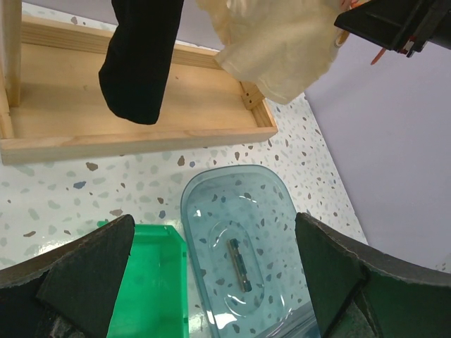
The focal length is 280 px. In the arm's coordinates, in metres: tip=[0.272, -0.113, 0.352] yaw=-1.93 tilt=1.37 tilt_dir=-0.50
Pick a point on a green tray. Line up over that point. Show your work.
Green tray: pixel (151, 306)
Going straight down, the gripper lands at: (93, 278)
Error right in the picture ≈ 0.091 m
Error up in the picture ≈ -0.035 m
Picture right, in the arm's axes = (cos(yaw), sin(yaw)) = (cos(-1.93), sin(-1.93)) = (-0.352, -0.936)
Picture up, in the arm's axes = (-sin(yaw), cos(yaw)) = (0.936, -0.352)
Move = error right × picture right + error up × picture up = 0.091 × (-0.352, -0.936) + (-0.035) × (0.936, -0.352) = (-0.065, -0.073) m
New position = tip + move = (0.272, -0.113) + (-0.065, -0.073) = (0.207, -0.186) m
Distance to move = √((-0.065)² + (-0.073)²) = 0.098 m
Lined up already (within 0.02 m)? 0.098 ≥ 0.02, so no
